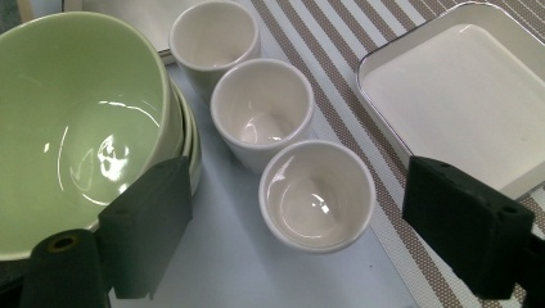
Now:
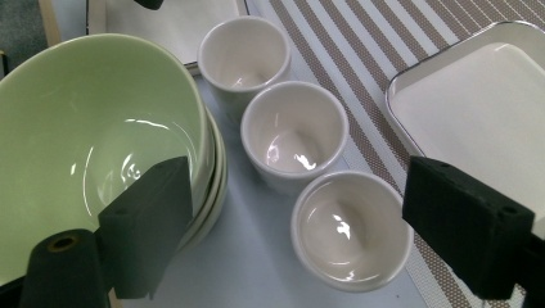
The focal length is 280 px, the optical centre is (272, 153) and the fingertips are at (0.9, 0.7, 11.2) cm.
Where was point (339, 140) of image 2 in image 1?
[306, 110]
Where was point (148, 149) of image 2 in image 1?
[122, 131]
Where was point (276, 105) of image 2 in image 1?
[246, 83]
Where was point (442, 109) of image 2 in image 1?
[411, 87]
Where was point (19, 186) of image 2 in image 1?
out of view
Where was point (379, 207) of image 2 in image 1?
[347, 176]
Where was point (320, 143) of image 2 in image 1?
[291, 119]
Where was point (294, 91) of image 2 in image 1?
[262, 69]
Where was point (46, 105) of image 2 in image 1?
[19, 86]
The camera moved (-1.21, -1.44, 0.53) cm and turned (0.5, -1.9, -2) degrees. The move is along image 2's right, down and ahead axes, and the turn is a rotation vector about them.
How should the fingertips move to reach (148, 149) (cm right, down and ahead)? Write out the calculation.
Same point in image 1: (122, 131)
Lens distortion: small
With the camera's turn undone = (122, 131) rotated by (-0.5, 1.9, 2) degrees = (135, 129)
Shift in y = 129 - 149 = -20 px
Pixels from centre = 129 - 153 = -24 px
Depth = (focal length · move down - pixels from centre · move ahead) / shift = (280 · (-1.44) - (-24) · 0.53) / (-20) = (-403.2 - (-12.72)) / (-20) = -390.48 / (-20) = 19.5 cm
Right of the camera = (x - centre x) · depth / focal length = (148 - 272) · 19.5 / 280 = -8.6 cm
Down from the camera = (y - centre y) · depth / focal length = (149 - 153) · 19.5 / 280 = -0.3 cm
Offset = (right, down, depth) - fingertips = (-8.6, -0.3, 19.5) - (0.9, 0.7, 11.2) = (-9.5, -1.0, 8.3) cm
Between the fingers? no
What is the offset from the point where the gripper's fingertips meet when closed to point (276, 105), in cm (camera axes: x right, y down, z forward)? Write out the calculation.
Same point in image 1: (246, 83)
Lens distortion: small
With the camera's turn undone = (246, 83) rotated by (-0.5, 1.9, 2) degrees = (258, 85)
Shift in y = 85 - 105 = -20 px
Pixels from centre = 85 - 153 = -68 px
Depth = (focal length · move down - pixels from centre · move ahead) / shift = (280 · (-1.44) - (-68) · 0.53) / (-20) = (-403.2 - (-36.04)) / (-20) = -367.16 / (-20) = 18.4 cm
Right of the camera = (x - centre x) · depth / focal length = (276 - 272) · 18.4 / 280 = 0.3 cm
Down from the camera = (y - centre y) · depth / focal length = (105 - 153) · 18.4 / 280 = -3.2 cm
Offset = (right, down, depth) - fingertips = (0.3, -3.2, 18.4) - (0.9, 0.7, 11.2) = (-0.6, -3.9, 7.2) cm
Between the fingers? no
